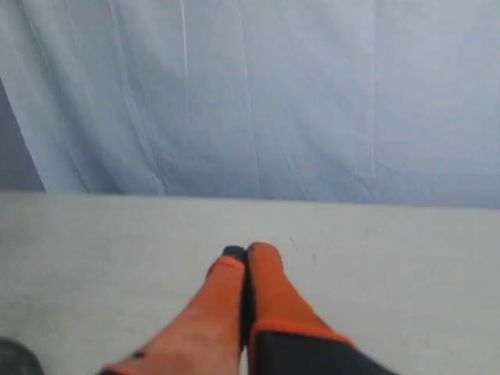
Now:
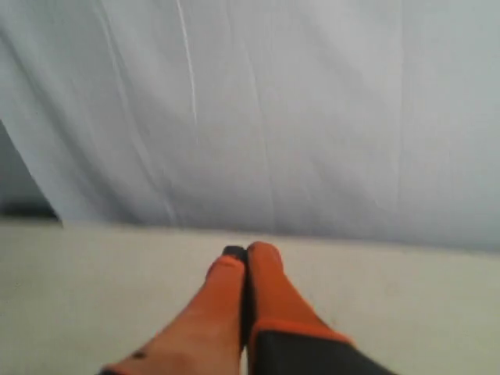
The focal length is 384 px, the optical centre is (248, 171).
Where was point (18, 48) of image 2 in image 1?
[31, 16]
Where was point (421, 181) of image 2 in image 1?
[394, 140]
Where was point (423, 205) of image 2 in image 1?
[397, 166]
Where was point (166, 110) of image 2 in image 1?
[161, 75]
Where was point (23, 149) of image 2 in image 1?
[23, 119]
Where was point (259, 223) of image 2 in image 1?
[243, 191]
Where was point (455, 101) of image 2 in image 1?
[422, 58]
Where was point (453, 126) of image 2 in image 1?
[421, 83]
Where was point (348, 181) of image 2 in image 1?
[328, 143]
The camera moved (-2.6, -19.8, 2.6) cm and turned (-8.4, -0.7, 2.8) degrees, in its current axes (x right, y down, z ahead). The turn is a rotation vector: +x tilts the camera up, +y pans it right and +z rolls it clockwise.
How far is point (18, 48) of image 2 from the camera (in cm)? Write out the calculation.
Same point in image 1: (31, 16)
Lens distortion: small
Corrected for the turn = (31, 16) rotated by (8.4, 0.7, -2.8) degrees = (13, -41)
Disparity in y = -41 - 48 = -89 px
Pixels from centre = -41 - 171 = -212 px
Depth = (focal length * move down - pixels from centre * move ahead) / disparity = (384 * (-19.8) - (-212) * 2.6) / (-89) = (-7603.2 - (-551.2)) / (-89) = -7052 / (-89) = 79.2 cm
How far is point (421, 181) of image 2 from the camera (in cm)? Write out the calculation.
Same point in image 1: (394, 140)
Lens distortion: small
Corrected for the turn = (394, 140) rotated by (8.4, 0.7, -2.8) degrees = (400, 74)
Disparity in y = 74 - 181 = -107 px
Pixels from centre = 74 - 171 = -97 px
Depth = (focal length * move down - pixels from centre * move ahead) / disparity = (384 * (-19.8) - (-97) * 2.6) / (-107) = (-7603.2 - (-252.2)) / (-107) = -7351 / (-107) = 68.7 cm
